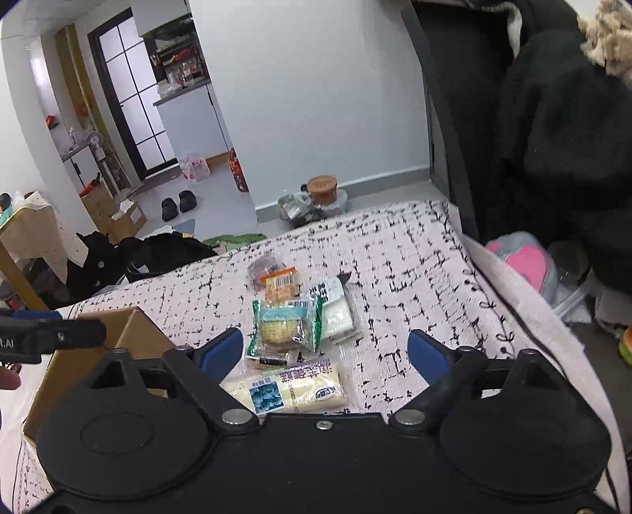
depth of the spot at pixel (x=435, y=244)
[centimeters] Tell me briefly.
It's roughly 34.3 cm from the lens.
depth of the spot at pixel (x=264, y=18)
[centimeters] Tell me briefly.
It's roughly 90.5 cm from the lens.
depth of the spot at pixel (x=322, y=231)
[centimeters] Tell me briefly.
It's roughly 45.5 cm from the lens.
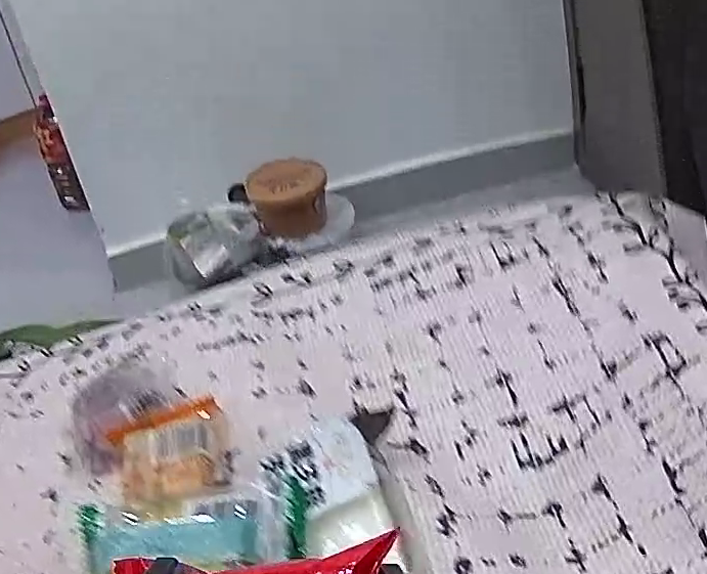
depth of the spot at pixel (x=202, y=423)
[centimeters] Tell me briefly.
It's roughly 30.1 cm from the lens.
depth of the spot at pixel (x=627, y=115)
[centimeters] Tell me briefly.
It's roughly 124.5 cm from the lens.
depth of the spot at pixel (x=579, y=206)
[centimeters] Tell me briefly.
It's roughly 38.7 cm from the lens.
